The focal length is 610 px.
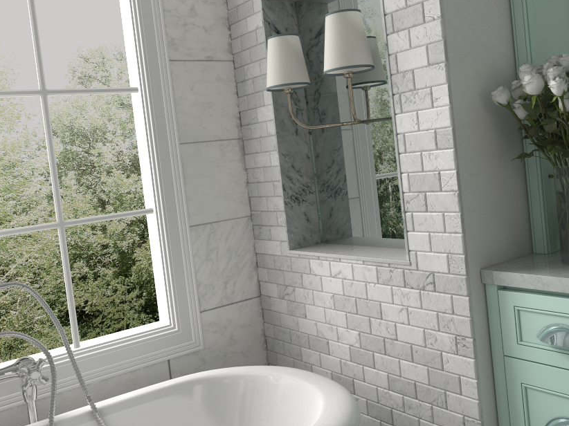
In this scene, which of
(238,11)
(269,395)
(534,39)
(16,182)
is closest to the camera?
(534,39)

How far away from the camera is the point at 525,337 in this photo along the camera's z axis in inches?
74.3

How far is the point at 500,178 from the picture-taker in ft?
6.68

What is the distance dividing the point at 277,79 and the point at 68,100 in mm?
5697

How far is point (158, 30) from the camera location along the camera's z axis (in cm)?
261

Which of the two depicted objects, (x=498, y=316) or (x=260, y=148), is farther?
(x=260, y=148)

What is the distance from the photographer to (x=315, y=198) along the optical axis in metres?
2.76

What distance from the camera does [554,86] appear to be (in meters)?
1.71

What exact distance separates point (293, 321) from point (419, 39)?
4.47ft

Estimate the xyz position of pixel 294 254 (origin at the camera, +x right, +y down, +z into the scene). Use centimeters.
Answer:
(4, 18, 266)

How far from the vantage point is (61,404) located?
2395 millimetres

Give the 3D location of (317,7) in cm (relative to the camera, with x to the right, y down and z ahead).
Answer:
(14, -87, 258)

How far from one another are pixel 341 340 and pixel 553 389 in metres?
0.86

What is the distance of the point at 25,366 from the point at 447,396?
4.63 ft

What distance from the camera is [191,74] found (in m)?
2.71

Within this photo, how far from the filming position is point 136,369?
2.56m

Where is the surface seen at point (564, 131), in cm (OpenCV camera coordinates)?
(83, -24, 182)

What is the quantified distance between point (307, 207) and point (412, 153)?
0.79 m

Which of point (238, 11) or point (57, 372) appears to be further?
point (238, 11)

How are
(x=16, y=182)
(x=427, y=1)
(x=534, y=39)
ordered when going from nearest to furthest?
1. (x=427, y=1)
2. (x=534, y=39)
3. (x=16, y=182)

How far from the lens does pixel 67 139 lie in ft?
24.3

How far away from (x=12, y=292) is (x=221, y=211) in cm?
519

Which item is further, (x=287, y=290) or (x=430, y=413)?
(x=287, y=290)
